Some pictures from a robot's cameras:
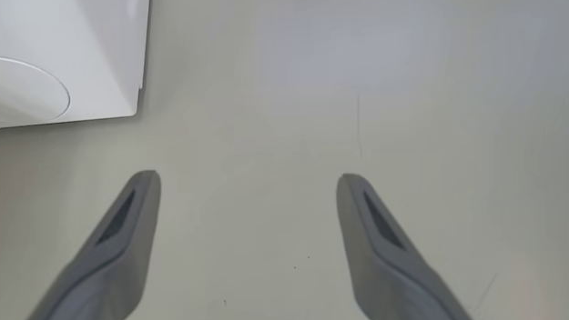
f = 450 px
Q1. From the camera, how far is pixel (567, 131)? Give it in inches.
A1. Along the camera's viewing axis, pixel (567, 131) is 17.3 inches out.

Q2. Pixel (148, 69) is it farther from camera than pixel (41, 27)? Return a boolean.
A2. True

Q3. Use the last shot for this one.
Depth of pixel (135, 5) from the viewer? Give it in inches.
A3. Pixel (135, 5) is at a depth of 17.4 inches.

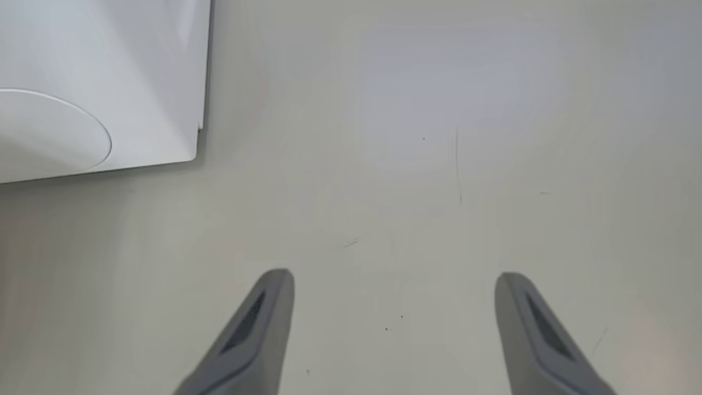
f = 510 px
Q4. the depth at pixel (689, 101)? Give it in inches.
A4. Measured from the camera, pixel (689, 101) is 17.4 inches away.

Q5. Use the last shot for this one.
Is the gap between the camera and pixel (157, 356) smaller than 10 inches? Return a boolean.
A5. False

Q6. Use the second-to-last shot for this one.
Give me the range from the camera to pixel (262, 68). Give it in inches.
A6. The camera depth at pixel (262, 68) is 18.9 inches.

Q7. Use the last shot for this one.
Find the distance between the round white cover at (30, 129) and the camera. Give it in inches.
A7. The range from the camera to the round white cover at (30, 129) is 15.0 inches.

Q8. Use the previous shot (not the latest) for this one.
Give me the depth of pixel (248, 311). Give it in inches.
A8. The camera depth at pixel (248, 311) is 14.4 inches.

